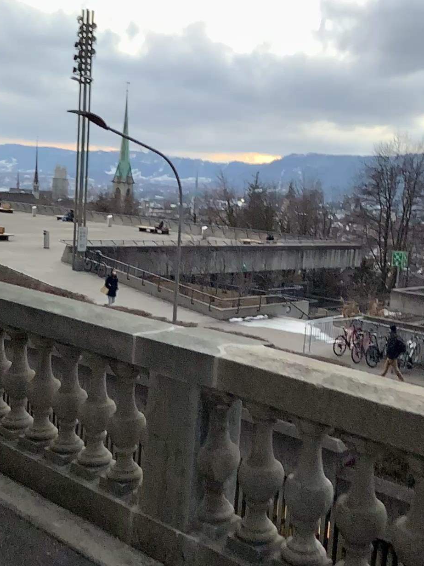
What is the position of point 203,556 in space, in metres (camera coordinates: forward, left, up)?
(3.30, 0.04, -1.23)

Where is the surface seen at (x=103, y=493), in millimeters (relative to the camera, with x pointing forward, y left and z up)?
(3810, 559, -1088)

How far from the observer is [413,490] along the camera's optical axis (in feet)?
8.72

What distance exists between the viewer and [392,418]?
8.57 feet

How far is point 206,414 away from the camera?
335 centimetres

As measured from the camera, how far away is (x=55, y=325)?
13.5ft

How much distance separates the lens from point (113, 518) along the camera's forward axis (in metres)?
3.74

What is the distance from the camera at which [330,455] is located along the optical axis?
2889mm

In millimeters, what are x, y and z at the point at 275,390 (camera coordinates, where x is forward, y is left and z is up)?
(2989, -260, -439)

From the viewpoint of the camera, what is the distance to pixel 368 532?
9.14 feet

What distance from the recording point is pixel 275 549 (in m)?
3.09

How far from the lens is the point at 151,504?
353 cm
